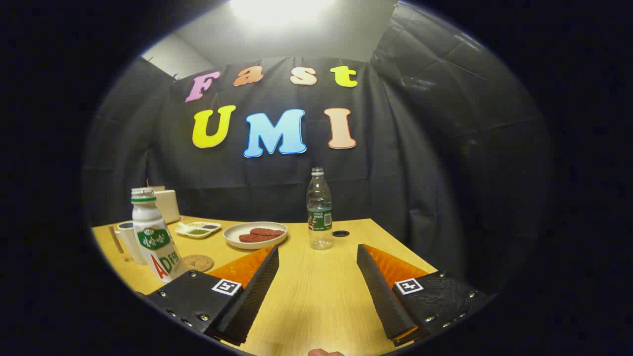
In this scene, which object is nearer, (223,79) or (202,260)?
(202,260)

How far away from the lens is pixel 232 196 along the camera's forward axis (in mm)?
708

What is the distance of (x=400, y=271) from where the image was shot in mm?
86

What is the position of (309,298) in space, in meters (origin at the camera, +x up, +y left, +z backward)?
(-0.187, 0.015, -0.177)

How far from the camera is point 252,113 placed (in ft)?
2.382

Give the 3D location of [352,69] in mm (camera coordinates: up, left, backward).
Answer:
(871, -220, -793)

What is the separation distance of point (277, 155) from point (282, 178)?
13.1 cm

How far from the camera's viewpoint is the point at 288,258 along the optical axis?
1.030 feet

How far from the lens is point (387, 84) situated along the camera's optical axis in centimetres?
76.3

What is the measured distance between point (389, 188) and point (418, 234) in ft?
1.003

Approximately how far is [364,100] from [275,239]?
2.869 feet

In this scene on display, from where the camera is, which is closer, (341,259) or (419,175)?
(341,259)

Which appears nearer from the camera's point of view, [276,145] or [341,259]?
[341,259]

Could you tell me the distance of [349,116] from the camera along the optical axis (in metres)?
0.773

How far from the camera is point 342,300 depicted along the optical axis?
0.168 metres

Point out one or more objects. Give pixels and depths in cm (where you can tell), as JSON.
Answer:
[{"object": "wooden table", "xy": [316, 296], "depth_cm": 18.0}, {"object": "small white tray", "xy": [198, 229], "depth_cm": 42.1}, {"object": "white cup", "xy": [127, 241]}]

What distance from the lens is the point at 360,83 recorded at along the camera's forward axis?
0.776m

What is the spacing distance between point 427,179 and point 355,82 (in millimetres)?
757
